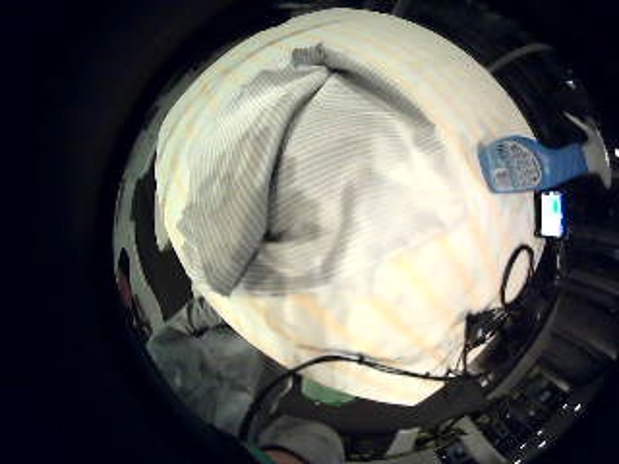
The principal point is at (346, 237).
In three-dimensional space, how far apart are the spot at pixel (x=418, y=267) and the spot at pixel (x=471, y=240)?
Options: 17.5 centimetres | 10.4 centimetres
10.4 centimetres
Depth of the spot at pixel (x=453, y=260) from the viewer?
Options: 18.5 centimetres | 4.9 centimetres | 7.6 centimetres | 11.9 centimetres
18.5 centimetres
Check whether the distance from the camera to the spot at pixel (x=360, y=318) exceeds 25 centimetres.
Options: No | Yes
No
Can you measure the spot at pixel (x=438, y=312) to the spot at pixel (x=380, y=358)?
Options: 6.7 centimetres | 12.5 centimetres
12.5 centimetres
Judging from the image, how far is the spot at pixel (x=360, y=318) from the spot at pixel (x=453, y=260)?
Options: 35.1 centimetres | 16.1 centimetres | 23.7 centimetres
16.1 centimetres
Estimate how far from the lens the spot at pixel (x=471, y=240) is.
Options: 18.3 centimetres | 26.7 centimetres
18.3 centimetres
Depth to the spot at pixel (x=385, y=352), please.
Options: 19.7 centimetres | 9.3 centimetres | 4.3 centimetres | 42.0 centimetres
19.7 centimetres
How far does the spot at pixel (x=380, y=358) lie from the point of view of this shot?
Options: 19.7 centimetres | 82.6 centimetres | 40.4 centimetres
19.7 centimetres
